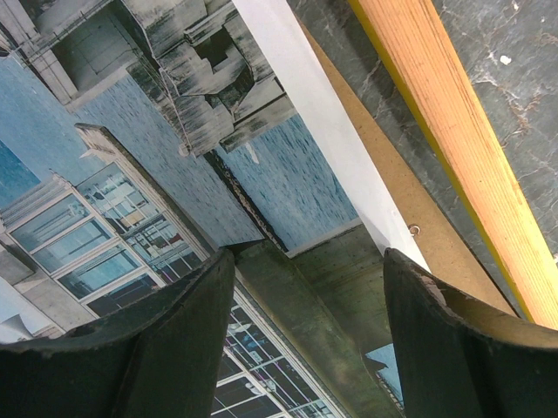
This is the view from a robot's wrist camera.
Estimate how far point (540, 105) lies from point (525, 166) in the physical scene.
[A] 2 cm
[B] 5 cm
[A]
Give me the range from the camera to point (540, 105).
[A] 18 cm
[B] 12 cm
[B]
Work out how far point (379, 306) is from the camera's viewpoint.
[A] 16 cm
[B] 8 cm
[C] 4 cm
[D] 34 cm
[A]
camera to point (129, 275) longer than camera to point (368, 42)?
[A] Yes
[B] No
[A]
Can you measure point (302, 137) to point (379, 306)?
[A] 26 cm
[B] 15 cm
[C] 47 cm
[D] 8 cm
[D]
Taking 10 cm as the threshold, is point (302, 137) beyond it from the camera?
[A] No
[B] Yes
[B]
What's the z-distance of point (86, 205) from the camera?
[A] 8 cm
[B] 15 cm
[B]
So how far away from us is point (525, 166) in this picture?
[A] 21 cm
[B] 13 cm
[B]
